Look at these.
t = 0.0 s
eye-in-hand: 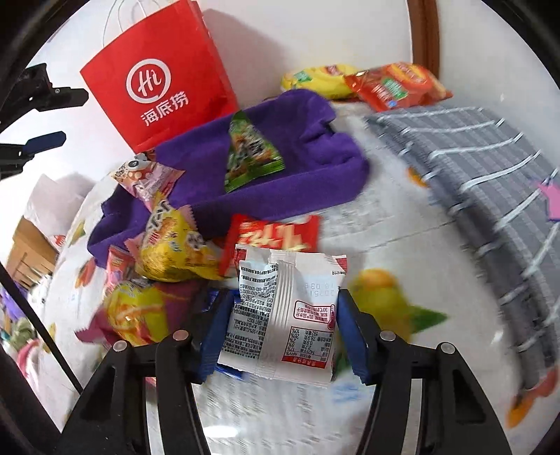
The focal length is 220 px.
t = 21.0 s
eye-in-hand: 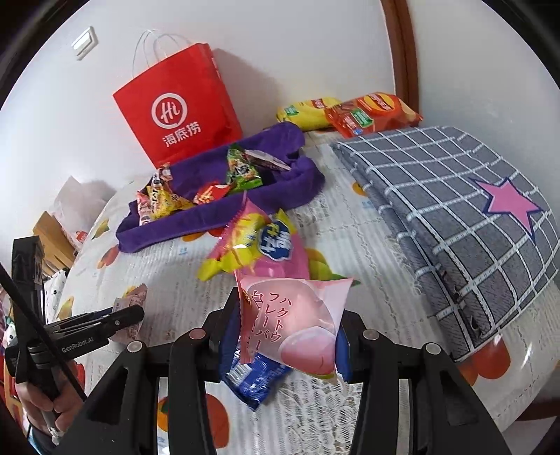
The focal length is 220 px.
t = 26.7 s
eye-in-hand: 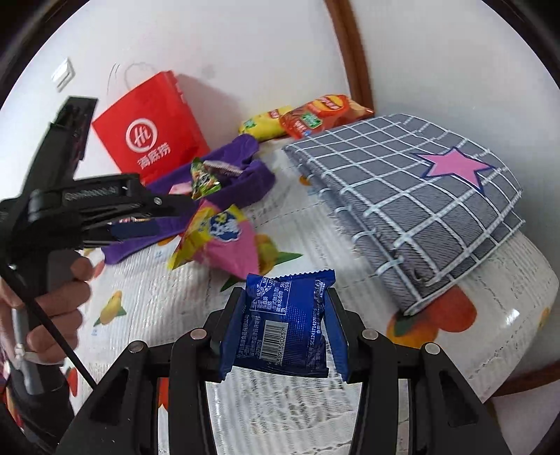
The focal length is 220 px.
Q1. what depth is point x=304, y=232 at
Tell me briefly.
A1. The z-distance from the camera to point x=304, y=232 is 23.0 centimeters.

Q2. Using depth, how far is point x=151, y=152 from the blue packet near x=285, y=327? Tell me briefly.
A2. The distance separating point x=151, y=152 and the blue packet near x=285, y=327 is roughly 51.8 centimeters.

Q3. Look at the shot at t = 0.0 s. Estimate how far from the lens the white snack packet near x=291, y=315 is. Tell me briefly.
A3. The white snack packet near x=291, y=315 is at a depth of 10.7 centimeters.

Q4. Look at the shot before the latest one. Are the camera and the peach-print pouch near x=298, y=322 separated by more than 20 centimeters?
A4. No

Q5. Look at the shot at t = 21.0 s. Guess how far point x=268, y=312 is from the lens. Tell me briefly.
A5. The camera sees point x=268, y=312 at a depth of 9.4 centimeters.

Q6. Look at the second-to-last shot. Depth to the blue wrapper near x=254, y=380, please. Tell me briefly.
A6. The range from the camera to the blue wrapper near x=254, y=380 is 13.1 centimeters.

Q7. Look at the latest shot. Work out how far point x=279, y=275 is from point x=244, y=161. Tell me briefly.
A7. A string stretched from point x=279, y=275 to point x=244, y=161 would measure 21.8 centimeters.

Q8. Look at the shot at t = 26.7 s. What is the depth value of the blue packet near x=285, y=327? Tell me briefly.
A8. The depth of the blue packet near x=285, y=327 is 10.0 centimeters.

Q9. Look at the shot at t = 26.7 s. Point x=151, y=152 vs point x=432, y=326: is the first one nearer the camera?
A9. No

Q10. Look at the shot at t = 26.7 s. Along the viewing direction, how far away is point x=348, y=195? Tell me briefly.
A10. The estimated depth of point x=348, y=195 from the camera is 20.4 centimeters.

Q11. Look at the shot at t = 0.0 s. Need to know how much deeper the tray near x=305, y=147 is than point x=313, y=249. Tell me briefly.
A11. The extra depth of the tray near x=305, y=147 over point x=313, y=249 is 6.3 centimeters.

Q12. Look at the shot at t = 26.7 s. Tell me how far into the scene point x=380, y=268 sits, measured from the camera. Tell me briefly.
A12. Looking through the camera, point x=380, y=268 is about 16.1 centimeters away.

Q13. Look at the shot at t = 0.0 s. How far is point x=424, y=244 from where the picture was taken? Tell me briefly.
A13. The distance between the lens and point x=424, y=244 is 14.0 centimeters.

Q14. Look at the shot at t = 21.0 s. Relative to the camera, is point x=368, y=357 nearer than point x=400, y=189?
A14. Yes

